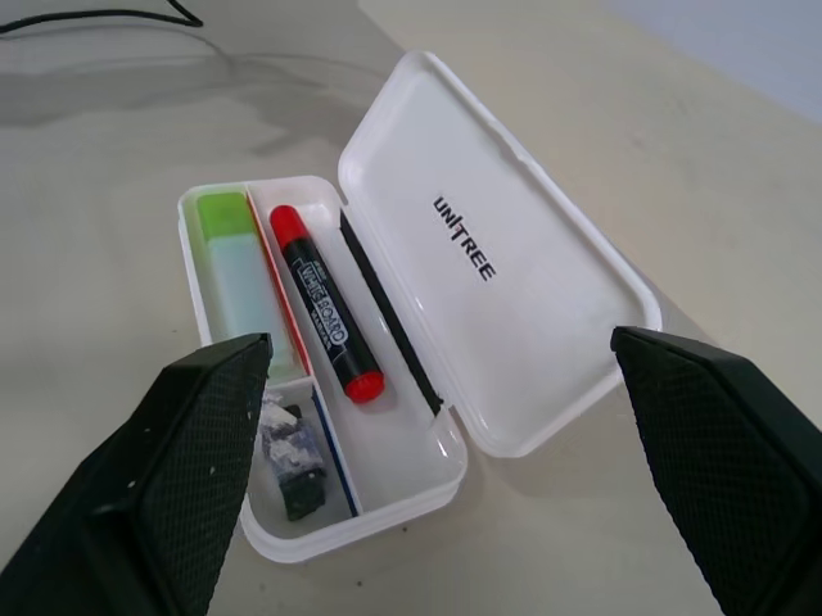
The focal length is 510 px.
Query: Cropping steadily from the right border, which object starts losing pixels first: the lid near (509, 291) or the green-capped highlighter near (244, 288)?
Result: the lid
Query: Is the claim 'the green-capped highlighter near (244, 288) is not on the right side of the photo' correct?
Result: yes
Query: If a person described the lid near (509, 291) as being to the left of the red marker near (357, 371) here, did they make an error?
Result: yes
